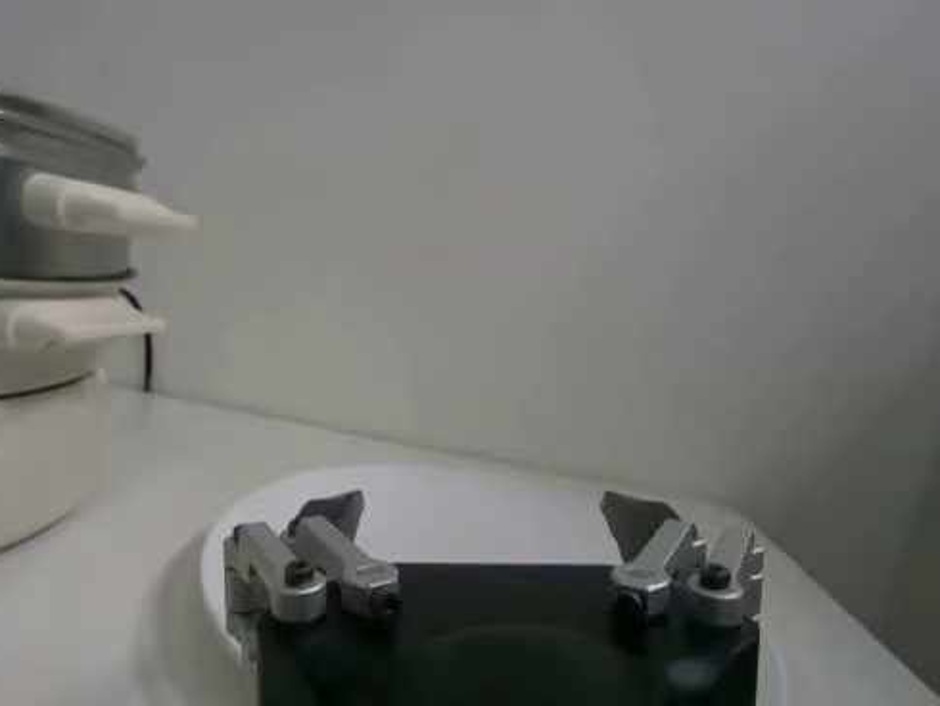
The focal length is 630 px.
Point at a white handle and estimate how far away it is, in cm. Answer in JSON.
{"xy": [68, 204], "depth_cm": 29.3}
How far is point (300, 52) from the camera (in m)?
0.615
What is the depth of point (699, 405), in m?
0.654
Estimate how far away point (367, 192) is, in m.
0.632
